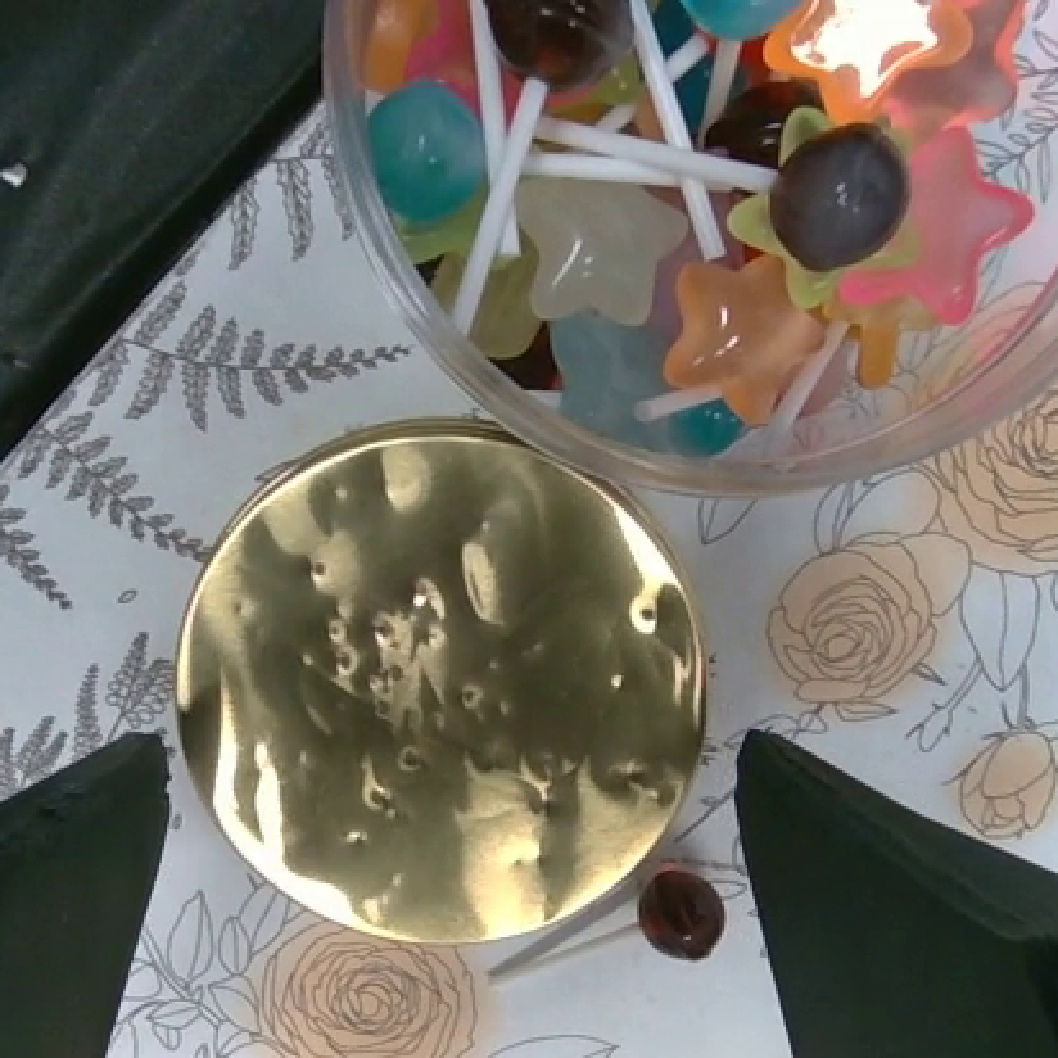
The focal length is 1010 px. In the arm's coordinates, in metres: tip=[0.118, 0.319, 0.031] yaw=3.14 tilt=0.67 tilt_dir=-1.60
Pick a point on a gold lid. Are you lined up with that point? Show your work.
Gold lid: pixel (440, 681)
Spot straight below the gripper: (451, 754)
Offset right in the picture: about -0.002 m
Offset up in the picture: about 0.011 m
Picture right, in the arm's axes = (cos(yaw), sin(yaw)) = (cos(3.14), sin(3.14)) = (-1.000, 0.002)
Picture up, in the arm's axes = (-sin(yaw), cos(yaw)) = (-0.002, -1.000)
Move = offset right * picture right + offset up * picture up = -0.002 * (-1.000, 0.002) + 0.011 * (-0.002, -1.000) = (0.002, -0.011) m
New position = tip + move = (0.118, 0.319) + (0.002, -0.011) = (0.120, 0.308) m
Distance to move = sqrt(0.002^2 + (-0.011)^2) = 0.011 m
Lined up (within 0.02 m)? 0.011 < 0.02, so yes
